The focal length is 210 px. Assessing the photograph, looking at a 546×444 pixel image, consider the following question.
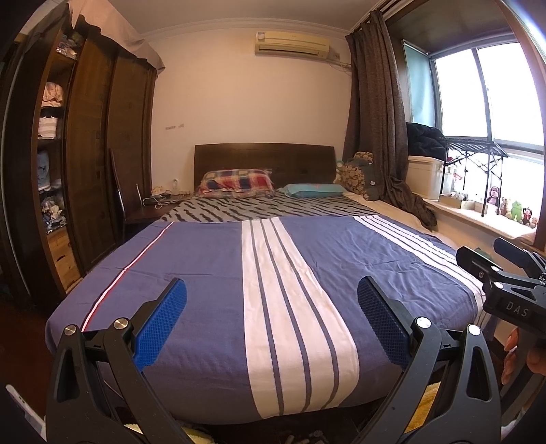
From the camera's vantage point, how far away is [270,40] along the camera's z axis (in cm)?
161.0

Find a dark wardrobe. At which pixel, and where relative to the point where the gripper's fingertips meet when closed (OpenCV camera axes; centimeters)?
(99, 154), offset (-133.5, -54.0, 100.5)

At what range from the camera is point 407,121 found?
61.45 inches

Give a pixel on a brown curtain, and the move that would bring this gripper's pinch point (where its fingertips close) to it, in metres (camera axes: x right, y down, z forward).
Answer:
(379, 120), offset (0.917, -0.906, 1.385)

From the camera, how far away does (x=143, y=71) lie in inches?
57.58

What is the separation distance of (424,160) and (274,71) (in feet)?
5.73

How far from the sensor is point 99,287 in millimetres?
423

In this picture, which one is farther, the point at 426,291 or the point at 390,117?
the point at 390,117

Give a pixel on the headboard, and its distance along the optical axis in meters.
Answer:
[264, 161], 2.081 meters

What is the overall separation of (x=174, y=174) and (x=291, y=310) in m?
2.10

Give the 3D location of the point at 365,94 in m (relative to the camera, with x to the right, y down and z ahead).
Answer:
(0.925, -1.271, 1.696)

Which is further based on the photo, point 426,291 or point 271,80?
point 271,80

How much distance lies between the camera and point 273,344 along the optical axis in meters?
0.34

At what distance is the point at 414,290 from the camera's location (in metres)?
0.46

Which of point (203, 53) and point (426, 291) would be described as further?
point (203, 53)

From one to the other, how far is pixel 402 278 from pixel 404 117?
56.84 inches

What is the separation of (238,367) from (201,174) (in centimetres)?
198.6

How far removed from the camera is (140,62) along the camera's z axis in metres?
1.34

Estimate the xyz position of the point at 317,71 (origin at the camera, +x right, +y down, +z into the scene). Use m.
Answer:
(0.499, -1.686, 1.916)

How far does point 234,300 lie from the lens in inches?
18.45

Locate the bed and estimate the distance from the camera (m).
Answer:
[212,273], 0.587 m
